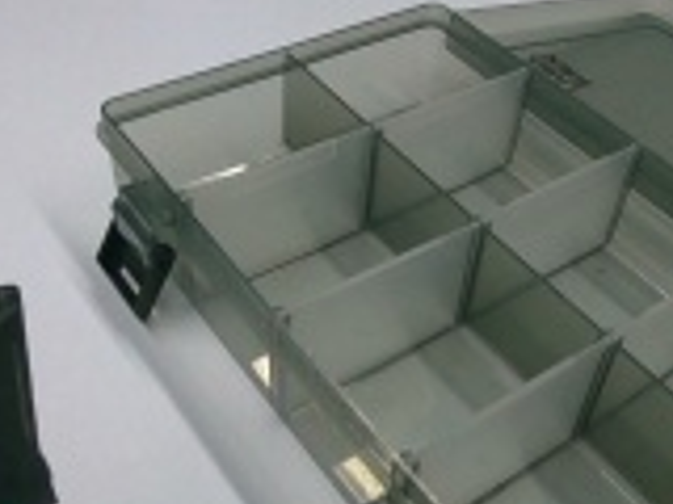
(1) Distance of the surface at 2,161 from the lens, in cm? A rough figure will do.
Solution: About 31 cm.
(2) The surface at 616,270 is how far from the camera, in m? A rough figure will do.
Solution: About 0.29 m.
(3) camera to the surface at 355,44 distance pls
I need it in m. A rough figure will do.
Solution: About 0.31 m.
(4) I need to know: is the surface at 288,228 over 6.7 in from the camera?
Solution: Yes.
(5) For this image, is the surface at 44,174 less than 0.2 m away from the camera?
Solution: No.
